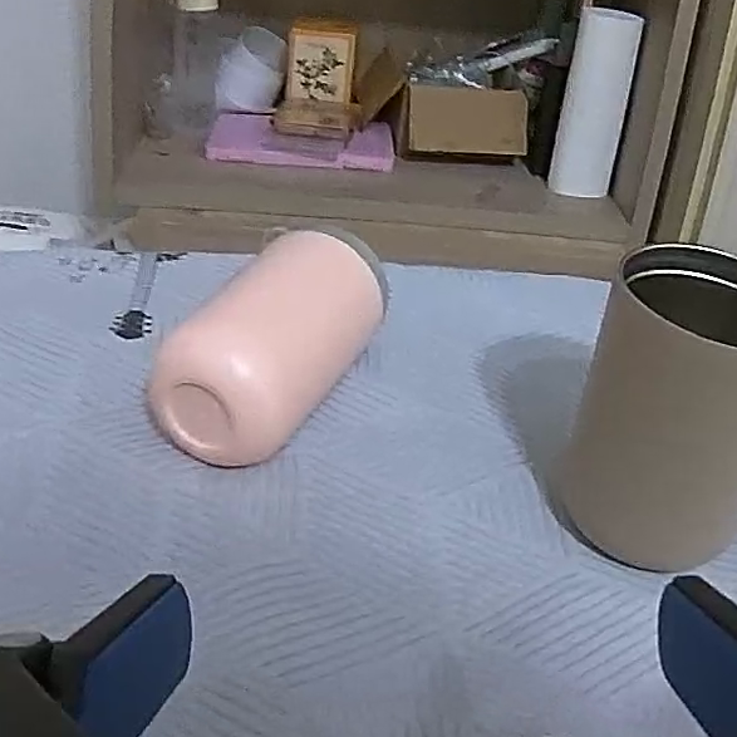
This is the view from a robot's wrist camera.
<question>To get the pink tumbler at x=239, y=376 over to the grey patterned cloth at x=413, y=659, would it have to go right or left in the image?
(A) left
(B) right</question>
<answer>B</answer>
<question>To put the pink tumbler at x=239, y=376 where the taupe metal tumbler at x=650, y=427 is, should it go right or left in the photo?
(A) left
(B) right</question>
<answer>B</answer>
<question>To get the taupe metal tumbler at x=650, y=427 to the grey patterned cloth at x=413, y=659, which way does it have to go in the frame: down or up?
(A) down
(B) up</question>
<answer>A</answer>
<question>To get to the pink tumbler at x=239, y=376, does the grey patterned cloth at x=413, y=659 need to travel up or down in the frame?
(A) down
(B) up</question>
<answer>B</answer>
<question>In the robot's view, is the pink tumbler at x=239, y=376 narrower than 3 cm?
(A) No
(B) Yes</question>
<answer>A</answer>
